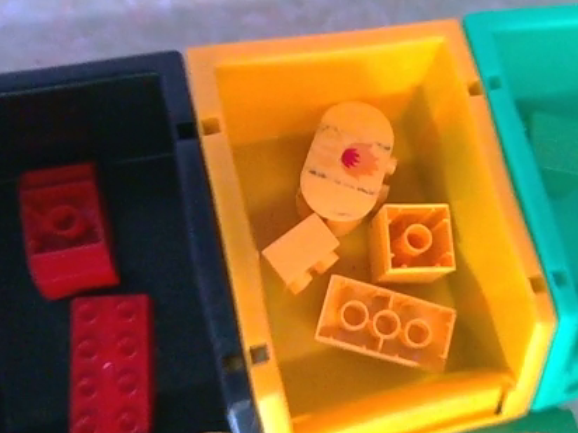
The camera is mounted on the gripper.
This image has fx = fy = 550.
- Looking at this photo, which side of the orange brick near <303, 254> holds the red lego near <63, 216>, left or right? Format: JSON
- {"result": "left"}
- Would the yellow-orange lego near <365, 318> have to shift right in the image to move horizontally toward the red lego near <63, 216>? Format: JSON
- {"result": "no"}
